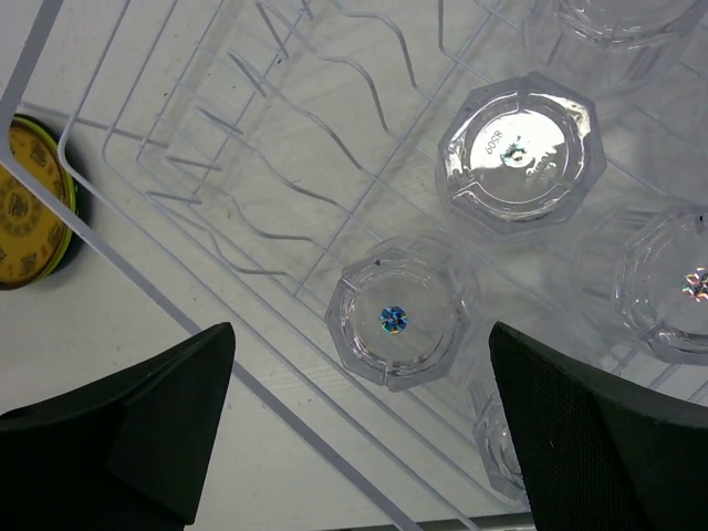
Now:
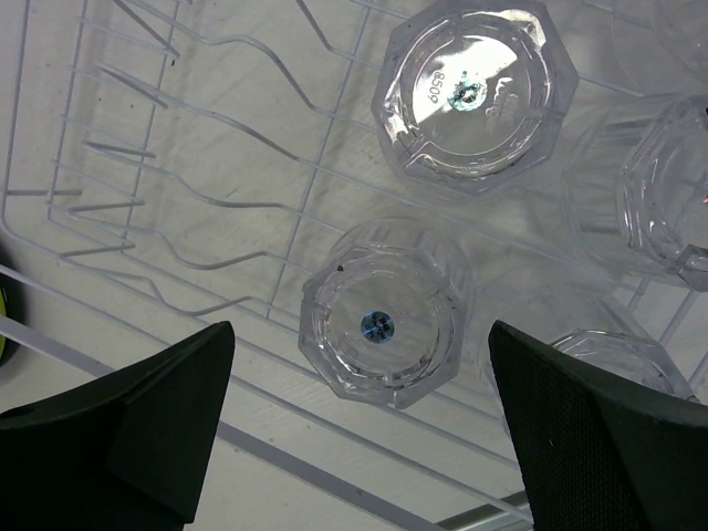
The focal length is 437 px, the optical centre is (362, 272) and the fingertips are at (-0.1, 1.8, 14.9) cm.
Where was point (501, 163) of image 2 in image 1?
[529, 215]
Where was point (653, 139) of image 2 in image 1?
[653, 229]
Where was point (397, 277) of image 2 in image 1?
[421, 282]
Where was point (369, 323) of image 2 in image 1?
[387, 314]
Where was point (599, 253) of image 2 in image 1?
[592, 315]
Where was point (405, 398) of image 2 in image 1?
[399, 384]
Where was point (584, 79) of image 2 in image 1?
[622, 169]
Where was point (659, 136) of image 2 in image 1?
[659, 228]
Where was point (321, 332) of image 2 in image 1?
[346, 311]
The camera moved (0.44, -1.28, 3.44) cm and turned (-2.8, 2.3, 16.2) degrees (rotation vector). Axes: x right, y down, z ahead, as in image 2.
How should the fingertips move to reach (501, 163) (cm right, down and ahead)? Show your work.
Match in image 1: (529, 215)
Lens distortion: small
Without the rotation = (529, 215) rotated by (2.8, -2.3, -16.2) degrees = (486, 152)
Disparity in x = 486 - 501 = -15 px
Pixels from centre = 486 - 362 = 124 px
Depth = (focal length * move right - pixels from centre * move ahead) / disparity = (437 * 0.44 - 124 * 3.44) / (-15) = (192.28 - 426.56) / (-15) = -234.28 / (-15) = 15.6 cm
Right of the camera = (x - centre x) * depth / focal length = (501 - 362) * 15.6 / 437 = 5.0 cm
Down from the camera = (y - centre y) * depth / focal length = (163 - 272) * 15.6 / 437 = -3.9 cm
From the fingertips = (right, down, depth) - fingertips = (5.0, -3.9, 15.6) - (-0.1, 1.8, 14.9) = (5.1, -5.7, 0.7) cm
Between the fingers? no
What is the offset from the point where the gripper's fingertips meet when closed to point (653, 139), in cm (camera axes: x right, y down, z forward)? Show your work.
Match in image 1: (653, 229)
Lens distortion: small
Without the rotation = (653, 229) rotated by (2.8, -2.3, -16.2) degrees = (605, 133)
Disparity in x = 605 - 653 = -48 px
Pixels from centre = 605 - 362 = 243 px
Depth = (focal length * move right - pixels from centre * move ahead) / disparity = (437 * 0.44 - 243 * 3.44) / (-48) = (192.28 - 835.92) / (-48) = -643.64 / (-48) = 13.4 cm
Right of the camera = (x - centre x) * depth / focal length = (653 - 362) * 13.4 / 437 = 8.9 cm
Down from the camera = (y - centre y) * depth / focal length = (139 - 272) * 13.4 / 437 = -4.1 cm
From the fingertips = (right, down, depth) - fingertips = (8.9, -4.1, 13.4) - (-0.1, 1.8, 14.9) = (9.0, -5.9, -1.5) cm
Between the fingers? no
